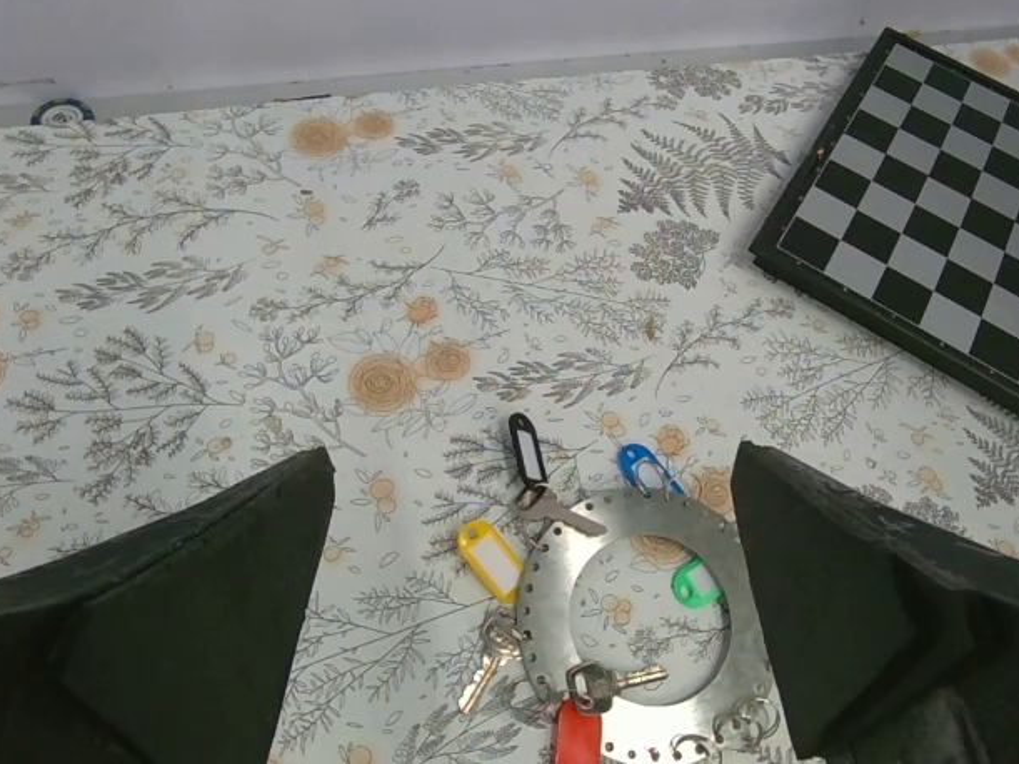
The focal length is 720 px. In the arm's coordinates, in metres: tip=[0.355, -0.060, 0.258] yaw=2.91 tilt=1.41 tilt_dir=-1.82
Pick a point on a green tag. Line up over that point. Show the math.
Green tag: pixel (696, 588)
Going straight down, the gripper lands at: (471, 657)
Gap right in the image ≈ 0.120 m
Gap up in the image ≈ 0.037 m
Image right, in the arm's axes = (cos(yaw), sin(yaw)) = (cos(2.91), sin(2.91)) = (-0.973, 0.230)
Image up, in the arm's axes = (-sin(yaw), cos(yaw)) = (-0.230, -0.973)
Move = gap right · image right + gap up · image up = 0.120 · (-0.973, 0.230) + 0.037 · (-0.230, -0.973) = (-0.125, -0.008) m
New position = tip + move = (0.355, -0.060) + (-0.125, -0.008) = (0.230, -0.068) m
Distance to move = √((-0.125)² + (-0.008)²) = 0.125 m
Already lined up (within 0.02 m)? 0.125 ≥ 0.02, so no
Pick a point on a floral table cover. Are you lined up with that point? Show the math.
Floral table cover: pixel (352, 272)
Going straight down, the gripper lands at: (471, 657)
Gap right in the image ≈ -0.087 m
Gap up in the image ≈ 0.227 m
Image right, in the arm's axes = (cos(yaw), sin(yaw)) = (cos(2.91), sin(2.91)) = (-0.973, 0.230)
Image up, in the arm's axes = (-sin(yaw), cos(yaw)) = (-0.230, -0.973)
Move = gap right · image right + gap up · image up = -0.087 · (-0.973, 0.230) + 0.227 · (-0.230, -0.973) = (0.032, -0.241) m
New position = tip + move = (0.355, -0.060) + (0.032, -0.241) = (0.387, -0.301) m
Distance to move = √(0.032² + (-0.241)²) = 0.243 m
Lined up (within 0.02 m)? 0.243 ≥ 0.02, so no
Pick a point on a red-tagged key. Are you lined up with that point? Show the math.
Red-tagged key: pixel (579, 729)
Going straight down, the gripper lands at: (471, 657)
Gap right in the image ≈ 0.053 m
Gap up in the image ≈ -0.033 m
Image right, in the arm's axes = (cos(yaw), sin(yaw)) = (cos(2.91), sin(2.91)) = (-0.973, 0.230)
Image up, in the arm's axes = (-sin(yaw), cos(yaw)) = (-0.230, -0.973)
Move = gap right · image right + gap up · image up = 0.053 · (-0.973, 0.230) + (-0.033) · (-0.230, -0.973) = (-0.044, 0.044) m
New position = tip + move = (0.355, -0.060) + (-0.044, 0.044) = (0.311, -0.016) m
Distance to move = √((-0.044)² + 0.044²) = 0.062 m
Lined up (within 0.02 m)? 0.062 ≥ 0.02, so no
